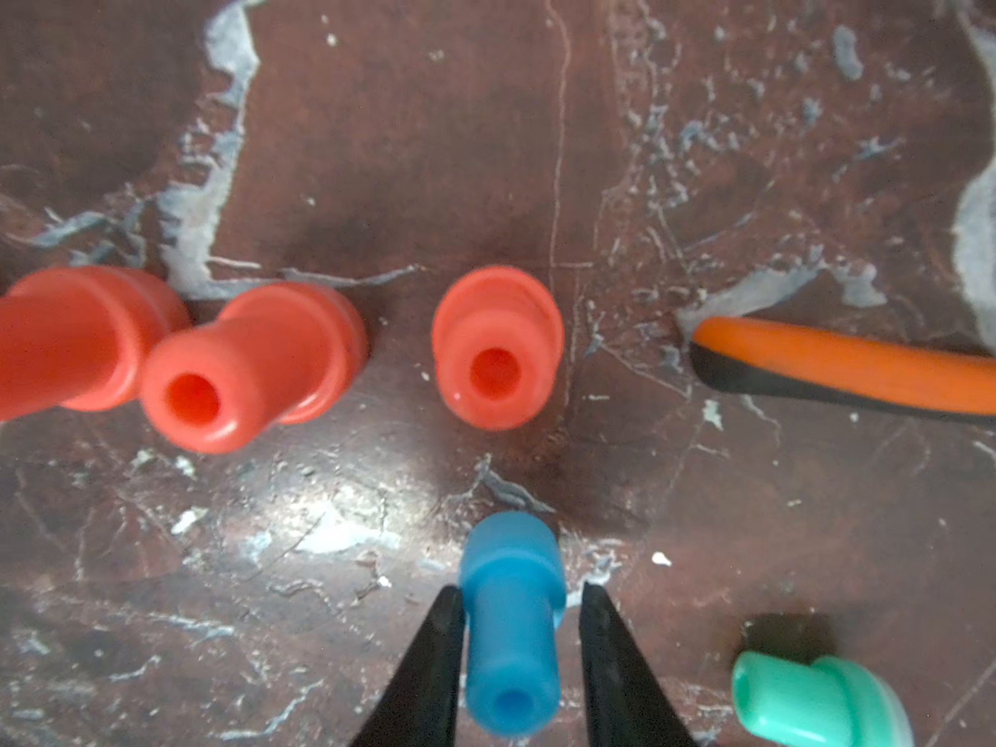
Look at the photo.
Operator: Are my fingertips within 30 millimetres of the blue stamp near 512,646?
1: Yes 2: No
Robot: 1
